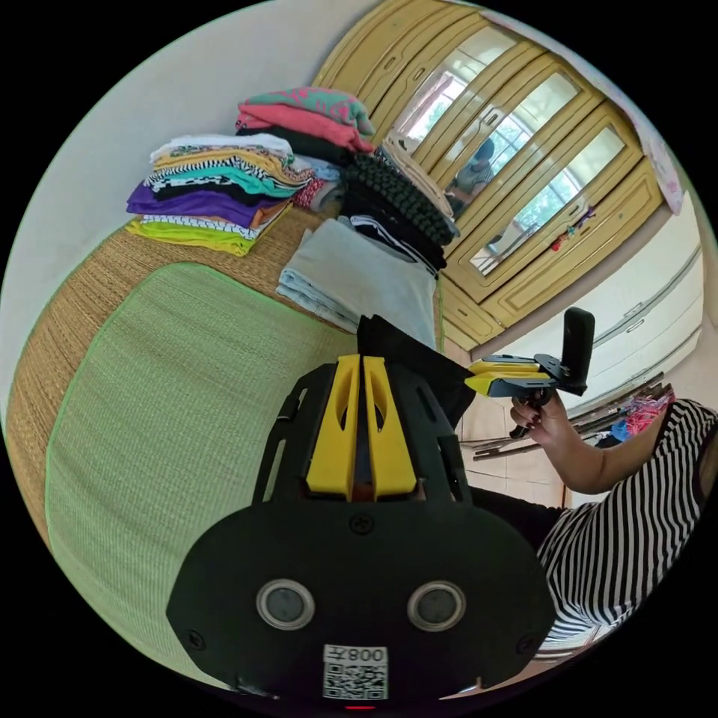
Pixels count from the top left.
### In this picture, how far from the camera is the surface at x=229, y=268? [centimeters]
Maybe 43.2 centimeters.

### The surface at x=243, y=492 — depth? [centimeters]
The camera is 27.1 centimeters from the surface at x=243, y=492.

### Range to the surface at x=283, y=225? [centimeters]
57.7 centimeters or so.

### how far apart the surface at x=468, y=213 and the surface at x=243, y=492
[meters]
That's roughly 1.525 meters.

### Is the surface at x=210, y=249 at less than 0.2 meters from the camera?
no

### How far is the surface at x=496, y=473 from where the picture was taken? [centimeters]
Somewhere near 149.0 centimeters.

